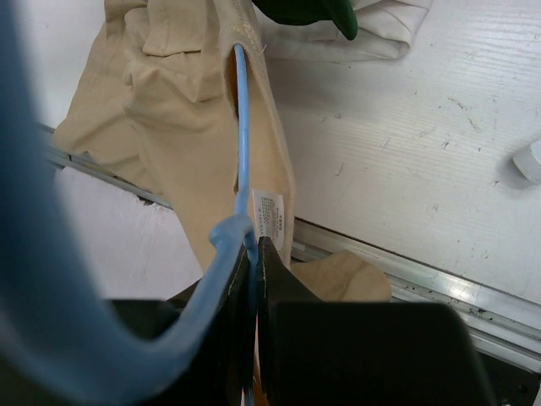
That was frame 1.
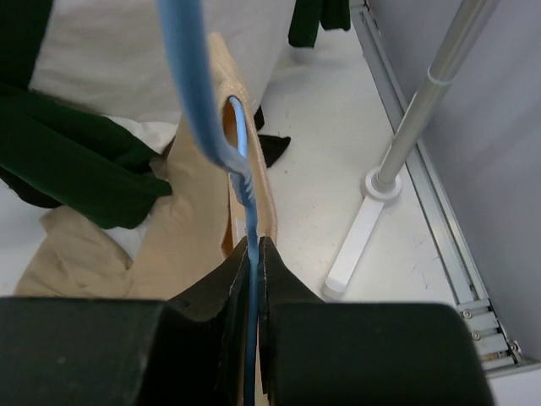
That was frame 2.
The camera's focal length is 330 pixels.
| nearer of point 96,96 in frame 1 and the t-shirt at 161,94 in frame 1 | t-shirt at 161,94 in frame 1 |
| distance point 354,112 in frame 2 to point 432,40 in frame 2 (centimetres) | 15.7 |
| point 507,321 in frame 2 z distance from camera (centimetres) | 46.2 |
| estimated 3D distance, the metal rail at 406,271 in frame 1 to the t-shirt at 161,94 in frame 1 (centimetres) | 28.8 |
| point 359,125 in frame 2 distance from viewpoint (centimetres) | 56.2 |
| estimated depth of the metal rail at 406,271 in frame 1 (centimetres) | 30.3 |
